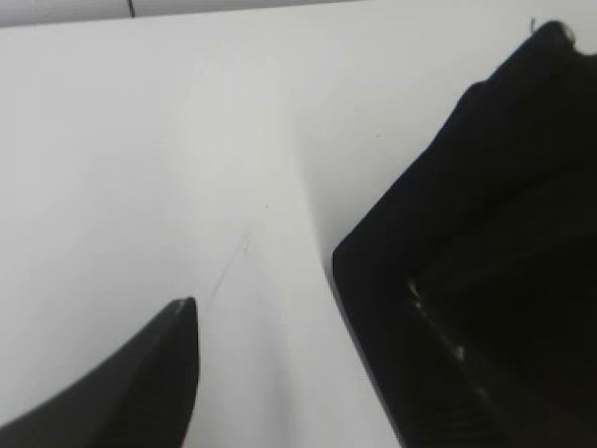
Looking through the camera, the bag at (533,128) is about 142 mm away.
Between point (144,439) and the bag at (533,128), the distance is 125 mm.
In the comparison between point (549,136) and point (51,346), the closer to the camera is point (549,136).
From where the picture was taken, point (144,439) is about 83 mm away.
